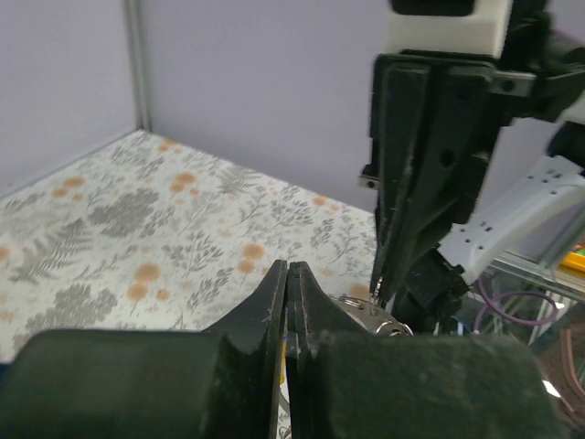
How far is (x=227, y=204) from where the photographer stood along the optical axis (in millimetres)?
740

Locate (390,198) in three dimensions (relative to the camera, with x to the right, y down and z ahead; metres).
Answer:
(0.052, -0.014, 0.193)

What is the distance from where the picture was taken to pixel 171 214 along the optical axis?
0.690m

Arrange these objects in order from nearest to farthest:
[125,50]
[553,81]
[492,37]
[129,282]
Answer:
[492,37] < [553,81] < [129,282] < [125,50]

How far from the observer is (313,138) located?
0.808 meters

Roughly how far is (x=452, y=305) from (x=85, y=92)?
2.713ft

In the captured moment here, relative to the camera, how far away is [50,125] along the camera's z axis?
2.348 feet

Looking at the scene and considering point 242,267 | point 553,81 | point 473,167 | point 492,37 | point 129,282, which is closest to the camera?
point 492,37

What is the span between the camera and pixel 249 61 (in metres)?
0.763

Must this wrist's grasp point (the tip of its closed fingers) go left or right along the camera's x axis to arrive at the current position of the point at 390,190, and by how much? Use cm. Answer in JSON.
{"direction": "right", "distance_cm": 5.6}

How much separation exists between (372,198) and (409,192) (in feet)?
2.176

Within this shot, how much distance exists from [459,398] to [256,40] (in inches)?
31.96

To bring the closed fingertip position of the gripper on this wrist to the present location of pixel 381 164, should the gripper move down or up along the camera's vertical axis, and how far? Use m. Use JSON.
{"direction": "up", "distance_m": 0.052}

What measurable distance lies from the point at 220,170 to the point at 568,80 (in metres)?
0.689

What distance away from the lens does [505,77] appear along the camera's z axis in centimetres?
17.5

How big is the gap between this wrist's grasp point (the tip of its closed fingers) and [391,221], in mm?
73

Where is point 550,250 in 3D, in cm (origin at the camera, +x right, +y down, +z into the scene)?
(53.0, 5.3, 72.7)

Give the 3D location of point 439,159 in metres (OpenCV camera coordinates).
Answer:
(0.074, -0.033, 0.182)

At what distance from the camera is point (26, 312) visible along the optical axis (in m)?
0.488

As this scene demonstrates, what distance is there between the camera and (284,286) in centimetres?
11.0

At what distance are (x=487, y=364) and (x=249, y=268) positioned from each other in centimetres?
59.7

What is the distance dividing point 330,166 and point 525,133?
15.30 inches

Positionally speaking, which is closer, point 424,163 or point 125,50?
point 424,163

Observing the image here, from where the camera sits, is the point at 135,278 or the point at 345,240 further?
the point at 345,240

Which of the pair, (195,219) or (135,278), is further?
(195,219)

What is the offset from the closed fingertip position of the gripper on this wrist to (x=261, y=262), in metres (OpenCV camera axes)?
(-0.055, 0.049, 0.482)

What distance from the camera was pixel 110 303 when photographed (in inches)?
20.47
